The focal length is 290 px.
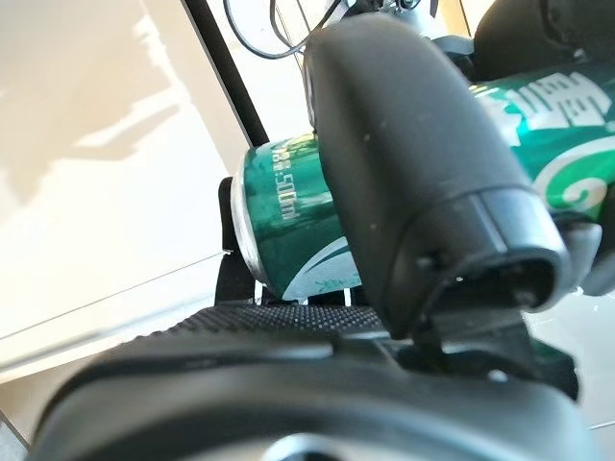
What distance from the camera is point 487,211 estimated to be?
0.045 metres

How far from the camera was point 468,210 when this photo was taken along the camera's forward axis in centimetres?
4.5

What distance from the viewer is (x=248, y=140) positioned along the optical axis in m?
0.325

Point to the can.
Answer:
(289,241)

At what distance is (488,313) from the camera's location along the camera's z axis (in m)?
0.053

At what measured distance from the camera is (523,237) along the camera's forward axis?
43 millimetres
